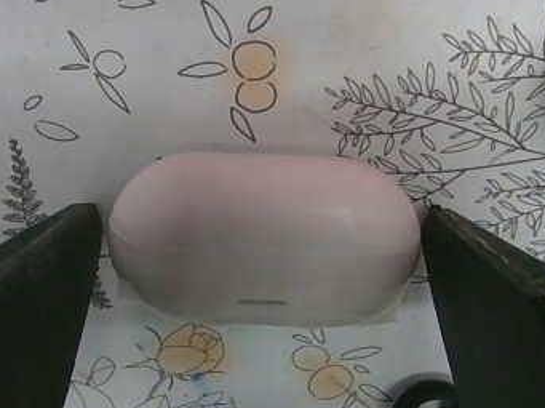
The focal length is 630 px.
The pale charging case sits 5 inches from the camera.
